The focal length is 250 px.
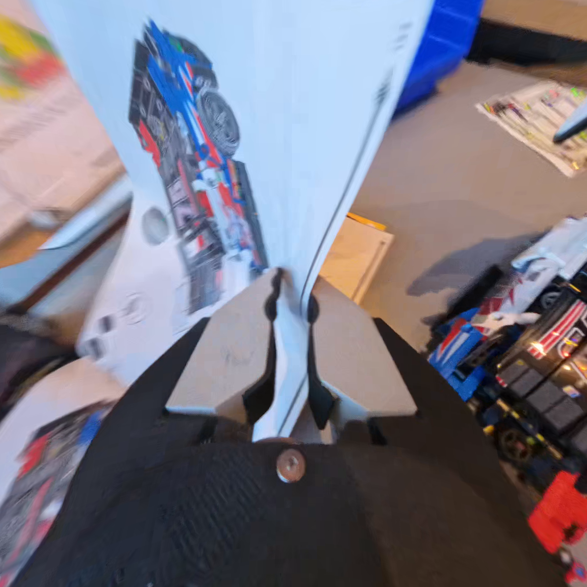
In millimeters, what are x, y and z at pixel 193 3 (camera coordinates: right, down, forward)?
(-40, -116, 99)

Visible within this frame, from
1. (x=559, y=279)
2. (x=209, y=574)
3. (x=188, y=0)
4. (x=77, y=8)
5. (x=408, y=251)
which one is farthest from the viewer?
(x=408, y=251)

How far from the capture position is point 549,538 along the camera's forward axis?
0.134 meters

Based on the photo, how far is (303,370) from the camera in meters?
0.185

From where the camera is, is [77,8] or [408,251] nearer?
[77,8]

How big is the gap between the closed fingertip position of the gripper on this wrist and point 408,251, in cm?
17.3

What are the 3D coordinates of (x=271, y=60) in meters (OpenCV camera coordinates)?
(-0.008, -0.082, 0.087)

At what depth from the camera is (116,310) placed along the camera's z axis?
8.99 inches

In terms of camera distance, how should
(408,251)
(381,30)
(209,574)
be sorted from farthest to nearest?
(408,251), (381,30), (209,574)

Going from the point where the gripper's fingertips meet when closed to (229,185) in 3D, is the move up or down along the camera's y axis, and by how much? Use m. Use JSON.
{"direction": "up", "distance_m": 0.050}

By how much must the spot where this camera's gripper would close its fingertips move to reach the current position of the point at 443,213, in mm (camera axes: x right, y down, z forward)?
(175, -78, 135)

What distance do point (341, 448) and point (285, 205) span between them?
98mm

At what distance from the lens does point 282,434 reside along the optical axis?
0.174 meters

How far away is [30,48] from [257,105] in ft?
0.773

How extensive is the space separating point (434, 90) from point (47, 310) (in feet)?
1.943

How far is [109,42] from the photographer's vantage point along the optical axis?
0.443 feet

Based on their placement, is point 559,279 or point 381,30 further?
point 559,279

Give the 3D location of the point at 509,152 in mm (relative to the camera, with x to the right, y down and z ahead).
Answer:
(283, -185, 323)

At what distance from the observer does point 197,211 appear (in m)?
0.193

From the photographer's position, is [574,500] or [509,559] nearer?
[509,559]

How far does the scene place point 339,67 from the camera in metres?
0.071

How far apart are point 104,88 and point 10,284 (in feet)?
0.792

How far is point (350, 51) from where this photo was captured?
67 mm

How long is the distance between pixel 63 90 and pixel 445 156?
41.0 cm

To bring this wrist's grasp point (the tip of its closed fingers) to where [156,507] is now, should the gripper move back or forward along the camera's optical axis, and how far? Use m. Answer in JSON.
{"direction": "back", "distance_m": 0.108}

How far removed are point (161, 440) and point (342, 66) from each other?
11.0 centimetres

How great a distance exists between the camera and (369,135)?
7.6 centimetres
